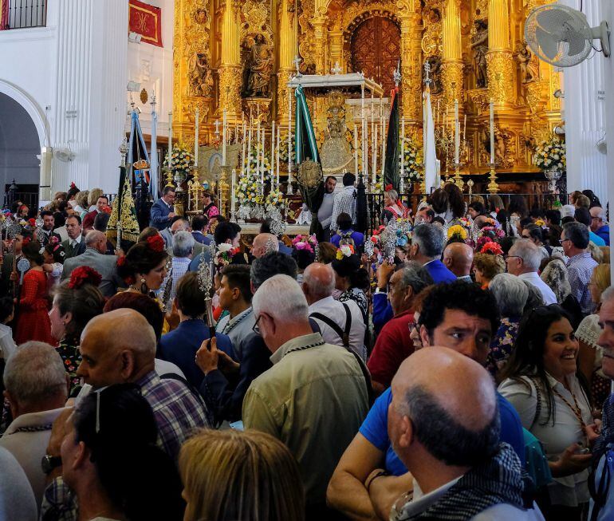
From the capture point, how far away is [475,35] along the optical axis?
18.0 metres

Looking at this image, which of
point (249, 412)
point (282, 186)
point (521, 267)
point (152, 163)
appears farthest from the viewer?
point (282, 186)

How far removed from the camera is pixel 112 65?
16.4 metres

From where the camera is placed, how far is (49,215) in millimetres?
10211

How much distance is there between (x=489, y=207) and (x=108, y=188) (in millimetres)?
7510

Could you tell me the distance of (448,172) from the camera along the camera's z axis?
1762 centimetres

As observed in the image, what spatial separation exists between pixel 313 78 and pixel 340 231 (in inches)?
312

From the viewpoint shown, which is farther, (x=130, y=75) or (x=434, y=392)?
(x=130, y=75)

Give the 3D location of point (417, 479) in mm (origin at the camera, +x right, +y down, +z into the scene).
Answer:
(263, 521, 1942)

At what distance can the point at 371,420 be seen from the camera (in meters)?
2.54

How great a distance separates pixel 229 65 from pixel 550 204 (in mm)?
8371

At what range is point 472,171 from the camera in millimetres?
17641

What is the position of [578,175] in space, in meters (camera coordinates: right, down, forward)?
(4.34, -1.36, 13.02)

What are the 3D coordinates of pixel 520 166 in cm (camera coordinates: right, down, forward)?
(456, -201, 1741)

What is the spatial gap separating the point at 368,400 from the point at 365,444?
616mm

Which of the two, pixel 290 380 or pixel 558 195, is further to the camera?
pixel 558 195

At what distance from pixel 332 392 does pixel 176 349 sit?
1.12m

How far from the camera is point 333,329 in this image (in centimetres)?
444

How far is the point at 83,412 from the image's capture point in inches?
88.1

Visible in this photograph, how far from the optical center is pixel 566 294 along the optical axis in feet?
18.2

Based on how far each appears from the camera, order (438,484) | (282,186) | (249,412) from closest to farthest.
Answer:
(438,484), (249,412), (282,186)

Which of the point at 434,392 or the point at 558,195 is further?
the point at 558,195

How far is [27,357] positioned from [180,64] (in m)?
16.9
